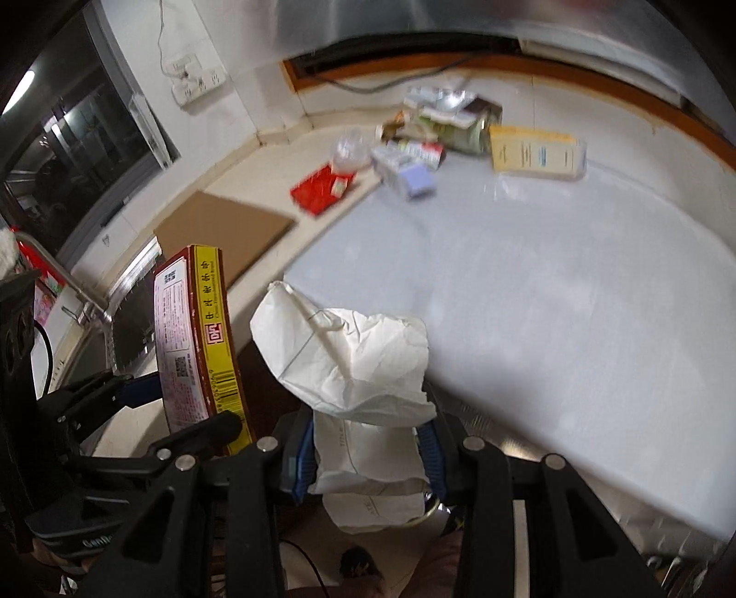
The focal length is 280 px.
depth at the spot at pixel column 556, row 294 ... 19 centimeters.
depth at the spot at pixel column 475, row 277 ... 22 centimeters.
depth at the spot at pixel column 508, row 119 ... 32 centimeters.
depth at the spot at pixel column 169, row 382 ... 13 centimeters.
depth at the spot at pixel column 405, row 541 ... 67 centimeters.
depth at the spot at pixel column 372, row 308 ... 23 centimeters.
